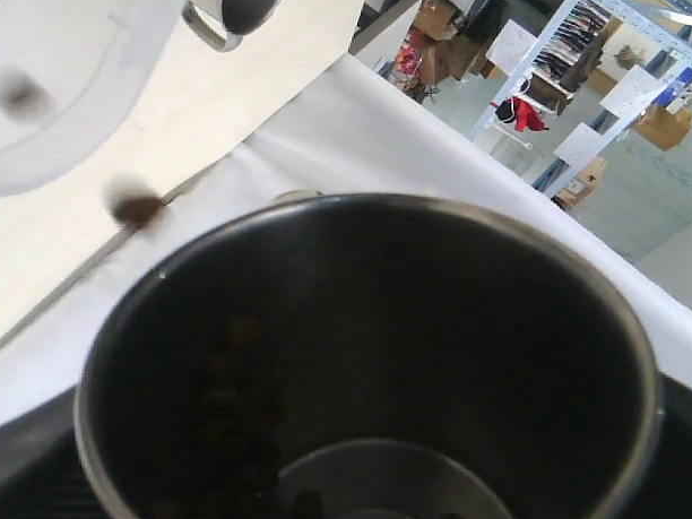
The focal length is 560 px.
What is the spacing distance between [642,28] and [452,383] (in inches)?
140.93

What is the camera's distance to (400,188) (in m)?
0.723

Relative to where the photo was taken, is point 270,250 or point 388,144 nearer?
point 270,250

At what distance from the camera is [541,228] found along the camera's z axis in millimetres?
733

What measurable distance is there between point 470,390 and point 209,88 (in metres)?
0.498

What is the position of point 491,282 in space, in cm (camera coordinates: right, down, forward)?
(2.9, 0.4, 11.0)

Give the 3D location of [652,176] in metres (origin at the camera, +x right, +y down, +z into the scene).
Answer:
(2.003, -0.540, 3.635)

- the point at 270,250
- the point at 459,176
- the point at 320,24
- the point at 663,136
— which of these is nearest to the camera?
the point at 270,250

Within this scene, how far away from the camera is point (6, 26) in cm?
13.2

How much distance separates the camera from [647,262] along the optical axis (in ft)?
11.987

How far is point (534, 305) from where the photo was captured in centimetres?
10.5

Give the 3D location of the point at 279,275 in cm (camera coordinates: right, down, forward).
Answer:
(-1.4, 0.3, 11.7)

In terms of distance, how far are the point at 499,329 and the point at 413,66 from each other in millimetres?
4208

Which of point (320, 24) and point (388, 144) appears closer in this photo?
point (320, 24)

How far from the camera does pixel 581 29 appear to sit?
340.7cm

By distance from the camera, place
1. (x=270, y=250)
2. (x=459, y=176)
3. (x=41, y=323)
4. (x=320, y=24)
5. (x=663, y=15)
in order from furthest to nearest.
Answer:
(x=663, y=15) > (x=459, y=176) > (x=320, y=24) > (x=41, y=323) > (x=270, y=250)

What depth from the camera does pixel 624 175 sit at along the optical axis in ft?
12.156

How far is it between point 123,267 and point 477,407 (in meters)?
0.516

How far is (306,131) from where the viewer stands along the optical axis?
0.749 meters

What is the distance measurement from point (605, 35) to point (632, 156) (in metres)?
0.792

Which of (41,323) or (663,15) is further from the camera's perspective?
(663,15)

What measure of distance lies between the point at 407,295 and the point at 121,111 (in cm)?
8.0

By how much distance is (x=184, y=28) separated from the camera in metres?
0.449
